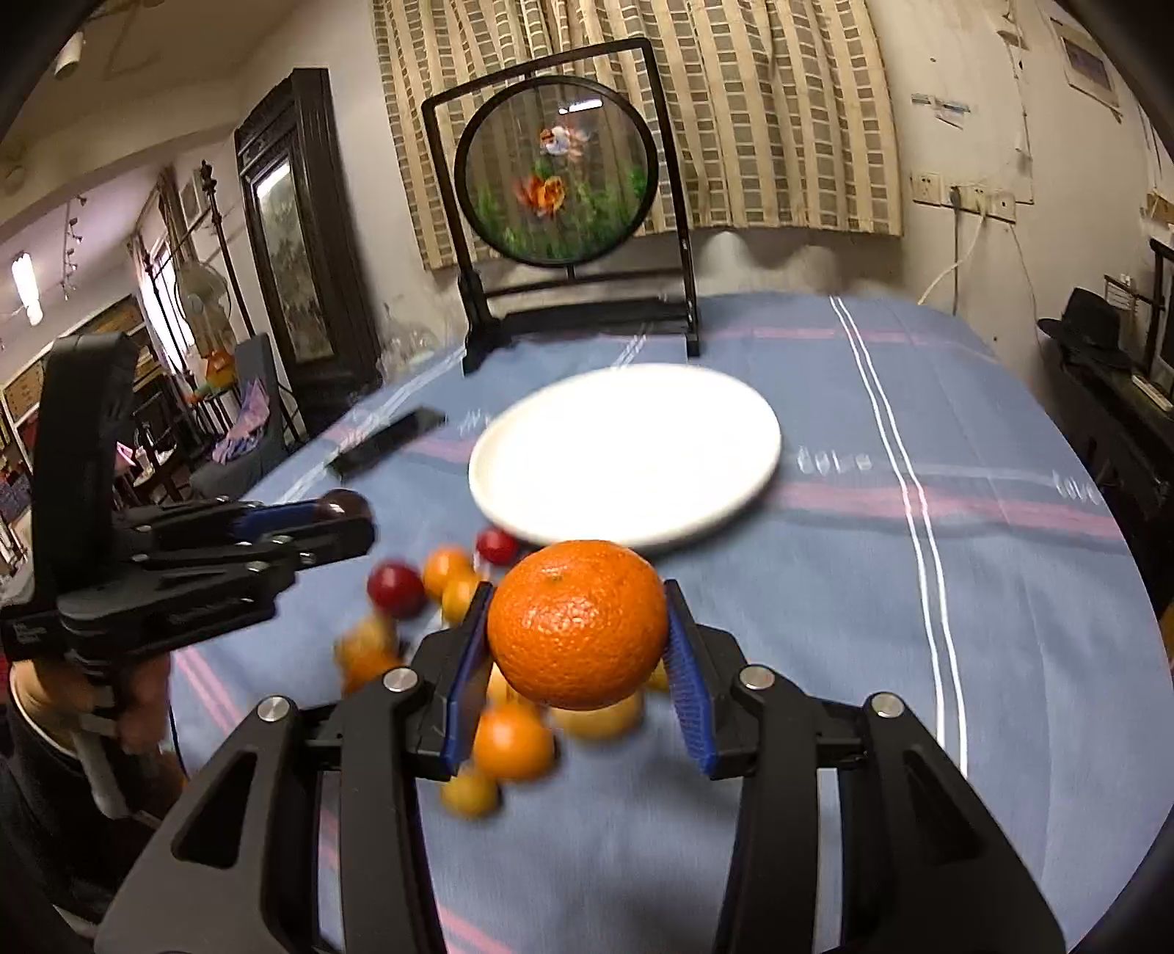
The span of the small orange at (580, 614) from edge to edge is 41 mm.
The z-distance from the camera to the small orange at (580, 614) is 91 mm.
